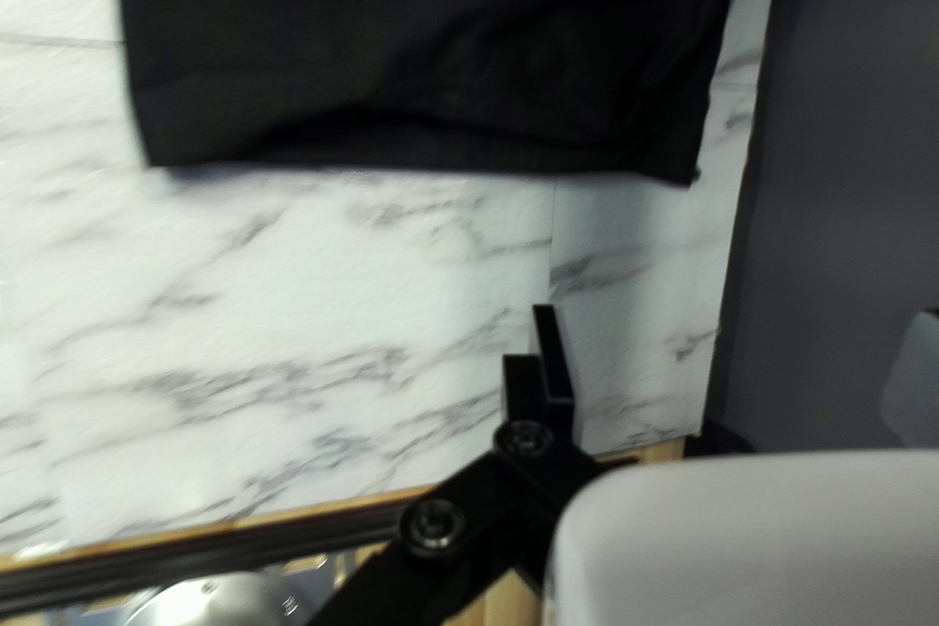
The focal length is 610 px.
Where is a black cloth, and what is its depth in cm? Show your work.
Location: (522, 86)
Edge pixels: (131, 91), (707, 91)
Span in the image = 707 − 131 = 576 px
True span ≈ 34.4 cm
Distance from the camera = focal length × true span / span in the image = 610 × 34.4 / 576 = 36.4 cm
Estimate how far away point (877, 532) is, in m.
0.069
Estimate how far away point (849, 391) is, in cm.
44.7
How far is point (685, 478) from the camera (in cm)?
7.7
